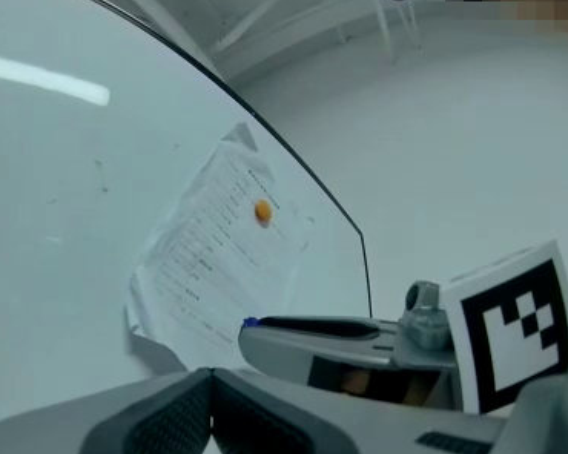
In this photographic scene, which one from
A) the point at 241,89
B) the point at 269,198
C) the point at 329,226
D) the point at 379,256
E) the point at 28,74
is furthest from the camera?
the point at 241,89

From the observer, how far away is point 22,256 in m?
0.08

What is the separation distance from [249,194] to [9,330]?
0.911 feet

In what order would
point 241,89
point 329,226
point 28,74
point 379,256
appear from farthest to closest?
point 241,89 → point 379,256 → point 329,226 → point 28,74

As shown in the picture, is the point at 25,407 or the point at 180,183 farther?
the point at 180,183

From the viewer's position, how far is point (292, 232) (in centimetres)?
36.7

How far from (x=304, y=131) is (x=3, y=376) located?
154.1cm

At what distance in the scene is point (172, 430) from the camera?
2.22 inches

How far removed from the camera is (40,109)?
0.10 metres

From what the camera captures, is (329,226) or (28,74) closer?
(28,74)

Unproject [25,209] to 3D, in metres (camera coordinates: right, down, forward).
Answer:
(-0.152, -0.017, 0.084)

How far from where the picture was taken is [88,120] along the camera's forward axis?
13.7 centimetres

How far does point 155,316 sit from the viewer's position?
0.424 ft

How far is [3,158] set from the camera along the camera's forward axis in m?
0.08

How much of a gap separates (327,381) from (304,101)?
1.69 meters

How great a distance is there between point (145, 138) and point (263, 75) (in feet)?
6.88

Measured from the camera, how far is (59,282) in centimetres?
9.2

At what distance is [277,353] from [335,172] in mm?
1156

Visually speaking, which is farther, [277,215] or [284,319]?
[277,215]

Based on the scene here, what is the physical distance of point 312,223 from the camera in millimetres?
455

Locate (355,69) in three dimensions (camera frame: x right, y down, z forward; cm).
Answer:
(53.9, -106.3, 151.2)

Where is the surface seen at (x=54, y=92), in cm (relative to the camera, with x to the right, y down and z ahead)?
(-17.1, -12.0, 11.5)

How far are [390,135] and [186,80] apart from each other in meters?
1.17
